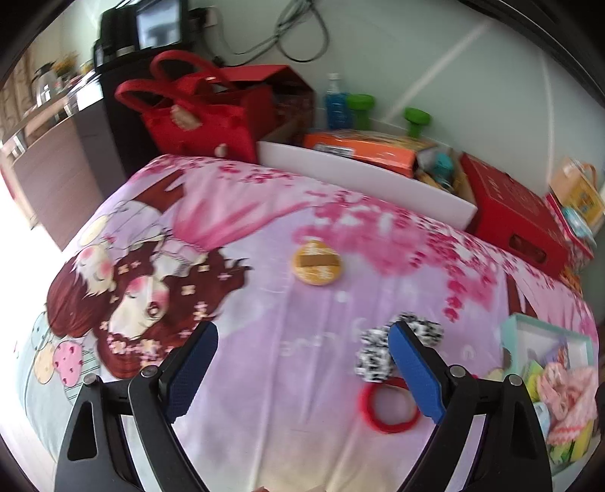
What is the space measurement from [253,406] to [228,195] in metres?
0.284

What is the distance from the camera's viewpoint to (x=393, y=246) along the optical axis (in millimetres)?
285

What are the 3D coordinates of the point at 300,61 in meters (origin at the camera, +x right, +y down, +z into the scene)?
(-0.002, -0.549, 0.467)

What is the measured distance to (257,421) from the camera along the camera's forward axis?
156mm

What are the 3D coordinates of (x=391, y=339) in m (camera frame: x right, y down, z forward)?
(0.046, 0.040, 0.107)

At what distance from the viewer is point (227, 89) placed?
0.336 m

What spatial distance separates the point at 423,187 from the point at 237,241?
295mm

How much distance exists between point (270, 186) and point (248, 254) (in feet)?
0.455

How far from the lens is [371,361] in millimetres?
168

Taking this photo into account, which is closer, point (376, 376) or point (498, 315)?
point (376, 376)

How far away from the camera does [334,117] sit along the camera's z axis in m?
0.523

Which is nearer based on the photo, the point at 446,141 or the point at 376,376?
the point at 376,376

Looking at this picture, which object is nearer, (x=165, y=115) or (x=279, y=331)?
(x=279, y=331)

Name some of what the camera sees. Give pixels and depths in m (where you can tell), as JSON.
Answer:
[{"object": "red hair ring", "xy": [390, 409]}, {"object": "red handbag", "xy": [197, 114]}, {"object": "pink cartoon bedspread", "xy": [287, 310], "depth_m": 0.223}, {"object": "orange round puff", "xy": [317, 262], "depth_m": 0.241}, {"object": "black-and-white scrunchie", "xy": [374, 356], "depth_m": 0.171}, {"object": "white tray", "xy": [363, 178], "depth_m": 0.359}]

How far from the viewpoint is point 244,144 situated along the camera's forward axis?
0.379 m

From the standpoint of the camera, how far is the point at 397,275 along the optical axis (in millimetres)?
258

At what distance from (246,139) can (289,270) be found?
10.50 inches

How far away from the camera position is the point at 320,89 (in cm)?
51.7
